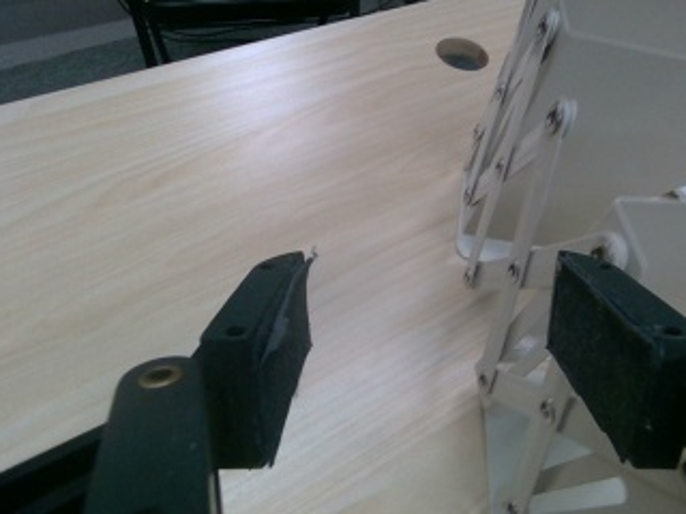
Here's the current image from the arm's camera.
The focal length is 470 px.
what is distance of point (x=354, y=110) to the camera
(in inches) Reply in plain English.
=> The camera is separated from point (x=354, y=110) by 14.3 in.
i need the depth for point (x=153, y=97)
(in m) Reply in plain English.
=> Seen from the camera, point (x=153, y=97) lies at a depth of 0.354 m.
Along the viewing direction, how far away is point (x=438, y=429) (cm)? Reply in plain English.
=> Point (x=438, y=429) sits 23.8 cm from the camera.
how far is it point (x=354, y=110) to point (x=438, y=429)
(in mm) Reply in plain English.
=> The distance of point (x=354, y=110) from point (x=438, y=429) is about 244 mm.
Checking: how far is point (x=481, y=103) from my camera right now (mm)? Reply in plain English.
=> From the viewpoint of this photo, point (x=481, y=103) is 381 mm away.
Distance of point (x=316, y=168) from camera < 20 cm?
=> nope
